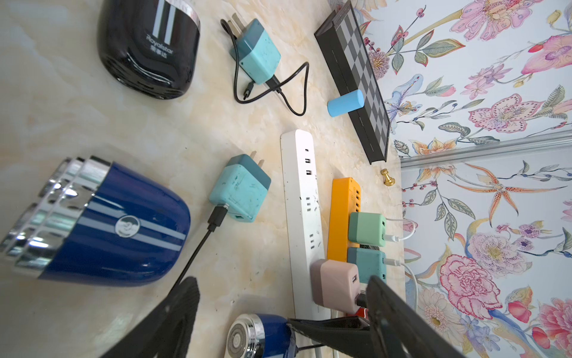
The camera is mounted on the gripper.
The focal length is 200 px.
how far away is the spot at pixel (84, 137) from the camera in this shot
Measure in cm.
11.9
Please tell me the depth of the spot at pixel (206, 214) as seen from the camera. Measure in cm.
17.1
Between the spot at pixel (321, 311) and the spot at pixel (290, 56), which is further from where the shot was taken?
spot at pixel (290, 56)
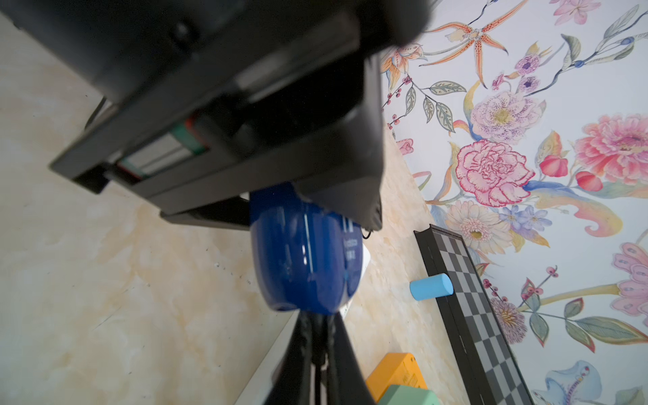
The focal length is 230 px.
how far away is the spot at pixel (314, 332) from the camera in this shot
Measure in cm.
8.2
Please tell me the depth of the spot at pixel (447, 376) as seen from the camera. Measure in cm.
35.1
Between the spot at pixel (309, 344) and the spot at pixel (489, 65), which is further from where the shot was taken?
spot at pixel (489, 65)
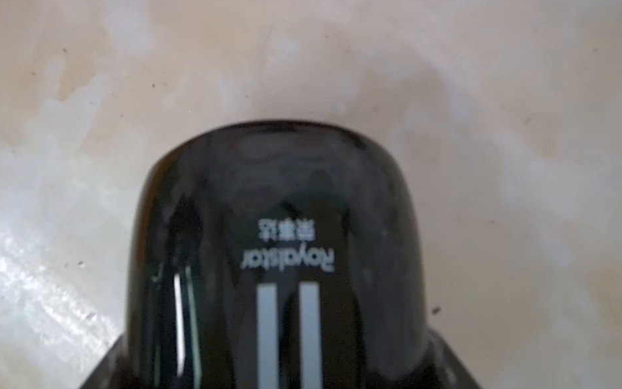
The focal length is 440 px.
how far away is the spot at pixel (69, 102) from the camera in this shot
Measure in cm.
11.9
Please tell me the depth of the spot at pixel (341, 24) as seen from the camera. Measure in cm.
12.2
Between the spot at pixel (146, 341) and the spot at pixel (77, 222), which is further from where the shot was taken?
spot at pixel (77, 222)
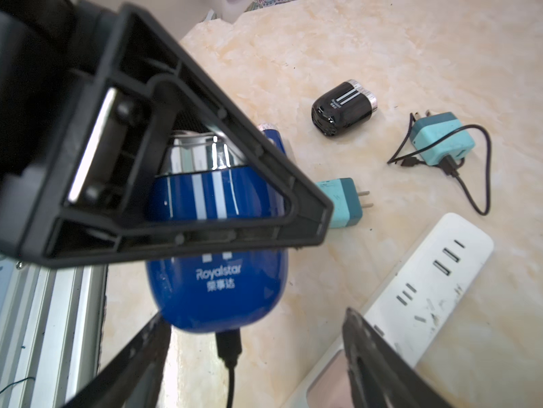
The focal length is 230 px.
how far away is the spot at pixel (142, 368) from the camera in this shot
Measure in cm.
7.0
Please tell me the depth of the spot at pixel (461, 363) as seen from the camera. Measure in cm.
18.8
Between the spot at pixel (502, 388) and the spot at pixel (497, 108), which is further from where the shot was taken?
spot at pixel (497, 108)
